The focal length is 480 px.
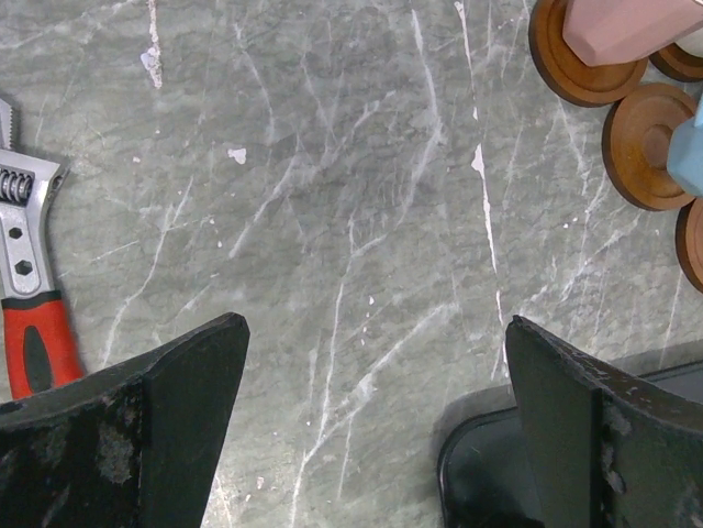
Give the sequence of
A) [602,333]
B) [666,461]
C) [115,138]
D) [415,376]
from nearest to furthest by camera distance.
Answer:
[666,461] < [115,138] < [415,376] < [602,333]

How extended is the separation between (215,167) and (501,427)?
0.28 m

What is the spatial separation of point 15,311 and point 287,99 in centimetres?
21.3

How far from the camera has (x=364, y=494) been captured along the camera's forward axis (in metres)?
0.34

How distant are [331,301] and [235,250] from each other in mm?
74

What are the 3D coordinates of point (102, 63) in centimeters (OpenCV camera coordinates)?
(-15.9, -12.9, 31.7)

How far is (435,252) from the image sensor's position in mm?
354

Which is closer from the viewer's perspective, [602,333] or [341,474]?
[341,474]

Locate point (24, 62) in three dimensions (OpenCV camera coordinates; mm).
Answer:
(-201, -124, 309)

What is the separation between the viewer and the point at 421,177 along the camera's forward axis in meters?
0.35

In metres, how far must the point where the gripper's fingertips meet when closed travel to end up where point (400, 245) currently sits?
0.20

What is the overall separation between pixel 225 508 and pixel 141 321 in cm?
13.6

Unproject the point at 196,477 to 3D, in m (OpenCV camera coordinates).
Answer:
(-0.036, 0.050, 0.114)

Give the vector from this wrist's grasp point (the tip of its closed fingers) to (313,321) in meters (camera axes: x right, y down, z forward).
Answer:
(-0.033, 0.022, 0.187)

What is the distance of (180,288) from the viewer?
1.055 ft

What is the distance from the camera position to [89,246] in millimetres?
313

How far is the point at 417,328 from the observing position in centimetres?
35.0

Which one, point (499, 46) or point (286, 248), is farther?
point (499, 46)

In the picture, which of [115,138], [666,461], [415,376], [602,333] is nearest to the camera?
[666,461]

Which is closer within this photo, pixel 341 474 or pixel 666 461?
pixel 666 461

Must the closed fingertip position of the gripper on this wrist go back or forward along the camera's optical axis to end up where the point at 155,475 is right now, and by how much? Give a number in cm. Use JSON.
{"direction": "back", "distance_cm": 5.5}

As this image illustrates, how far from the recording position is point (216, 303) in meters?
0.33

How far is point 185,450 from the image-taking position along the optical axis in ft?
0.35

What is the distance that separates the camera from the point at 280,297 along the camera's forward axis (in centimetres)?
33.3

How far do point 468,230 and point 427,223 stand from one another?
0.03 meters

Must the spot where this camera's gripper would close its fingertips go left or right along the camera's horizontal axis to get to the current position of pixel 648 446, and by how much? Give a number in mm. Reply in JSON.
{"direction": "right", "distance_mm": 36}

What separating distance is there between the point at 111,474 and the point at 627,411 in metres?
0.08
